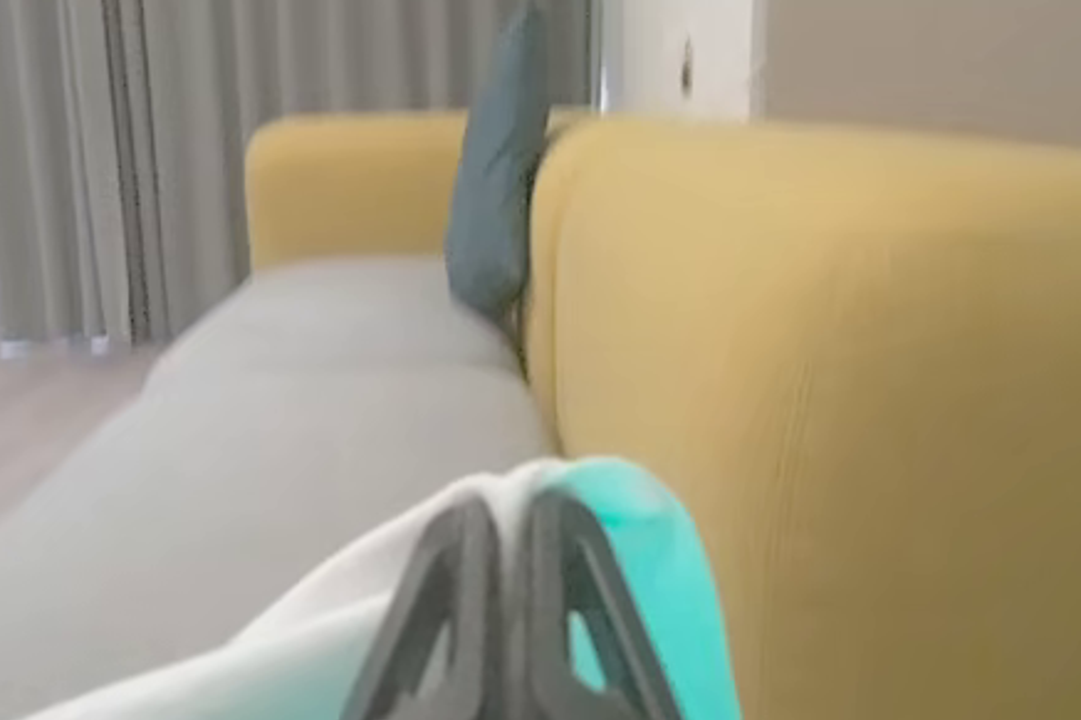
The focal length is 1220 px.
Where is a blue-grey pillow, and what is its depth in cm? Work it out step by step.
Position in the image: (513, 105)
Opposite edges: (480, 310), (518, 10)
Apparent size = √((518 - 480)² + (310 - 10)²) = 302 px
True size ≈ 48.2 cm
Depth = focal length · true size / apparent size = 1220 · 48.2 / 302 = 194.7 cm
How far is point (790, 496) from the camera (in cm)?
58.0
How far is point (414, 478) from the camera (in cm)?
118.1
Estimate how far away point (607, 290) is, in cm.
111.2
